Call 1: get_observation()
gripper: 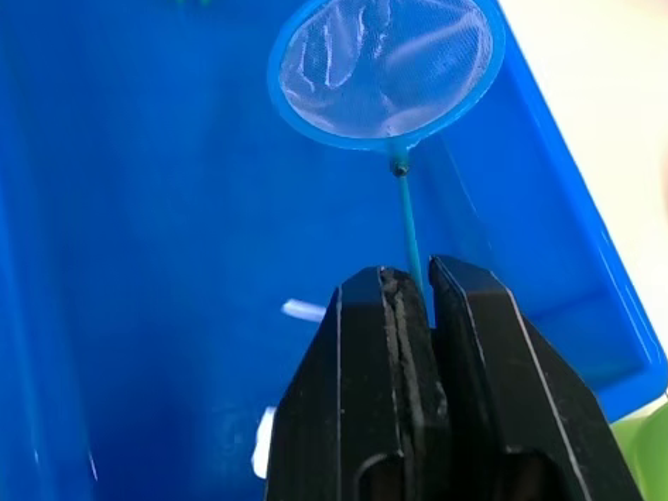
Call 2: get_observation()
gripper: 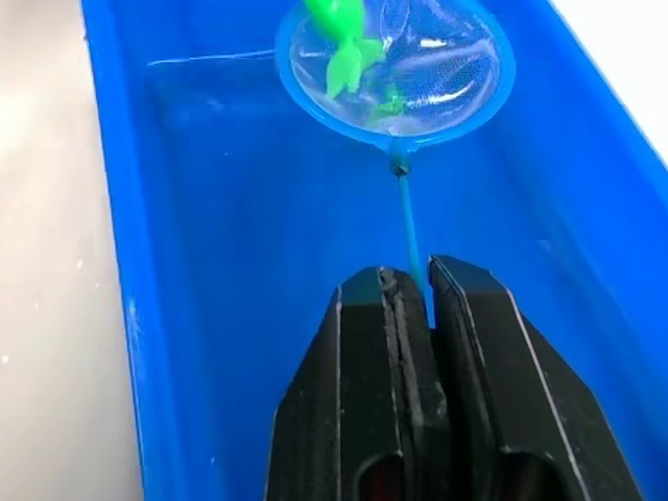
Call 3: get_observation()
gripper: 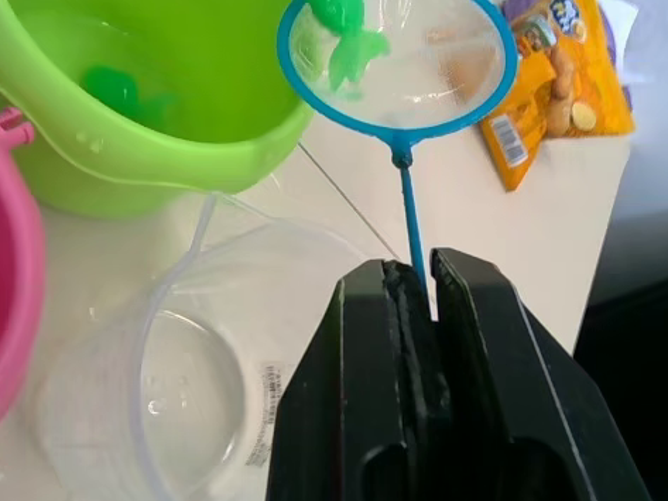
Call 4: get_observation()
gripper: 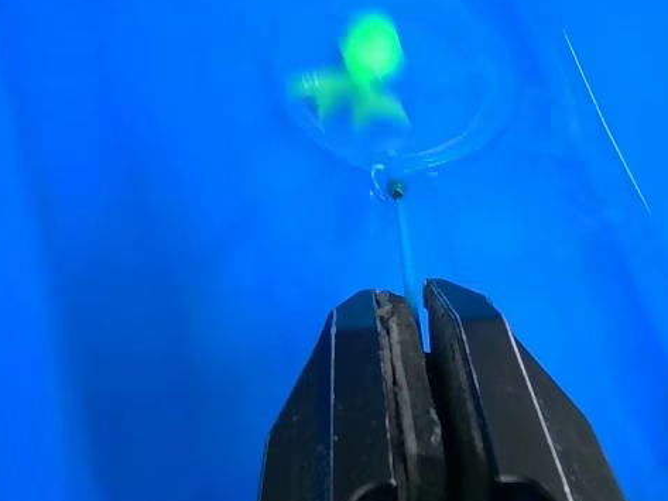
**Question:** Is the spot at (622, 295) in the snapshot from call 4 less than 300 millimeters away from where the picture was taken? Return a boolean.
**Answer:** True

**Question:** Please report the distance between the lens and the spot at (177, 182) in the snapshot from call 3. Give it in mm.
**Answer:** 163

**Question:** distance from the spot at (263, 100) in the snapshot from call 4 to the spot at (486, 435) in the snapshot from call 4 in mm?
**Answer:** 125

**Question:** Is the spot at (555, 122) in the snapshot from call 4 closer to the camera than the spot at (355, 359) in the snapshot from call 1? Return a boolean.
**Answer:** False

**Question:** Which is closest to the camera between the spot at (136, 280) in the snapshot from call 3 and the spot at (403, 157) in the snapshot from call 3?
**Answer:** spot at (403, 157) in the snapshot from call 3

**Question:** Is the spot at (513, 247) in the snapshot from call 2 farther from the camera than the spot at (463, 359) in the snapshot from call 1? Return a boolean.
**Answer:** True

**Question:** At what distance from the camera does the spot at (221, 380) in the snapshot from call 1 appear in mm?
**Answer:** 181

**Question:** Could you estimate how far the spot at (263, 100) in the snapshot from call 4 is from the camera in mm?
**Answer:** 159

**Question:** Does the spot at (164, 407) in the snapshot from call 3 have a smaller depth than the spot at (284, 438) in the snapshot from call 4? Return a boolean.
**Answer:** False

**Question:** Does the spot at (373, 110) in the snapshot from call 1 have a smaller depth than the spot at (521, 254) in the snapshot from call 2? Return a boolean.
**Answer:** True

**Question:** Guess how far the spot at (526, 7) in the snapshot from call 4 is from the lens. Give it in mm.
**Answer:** 176

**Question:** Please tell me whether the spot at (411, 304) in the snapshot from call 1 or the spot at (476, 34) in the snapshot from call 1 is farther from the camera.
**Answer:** spot at (476, 34) in the snapshot from call 1

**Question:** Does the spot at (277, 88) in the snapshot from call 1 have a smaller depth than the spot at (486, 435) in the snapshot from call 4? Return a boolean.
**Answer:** False

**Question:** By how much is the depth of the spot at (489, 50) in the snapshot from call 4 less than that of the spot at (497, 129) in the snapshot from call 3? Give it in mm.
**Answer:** 227

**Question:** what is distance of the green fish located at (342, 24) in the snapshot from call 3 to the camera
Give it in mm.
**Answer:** 172

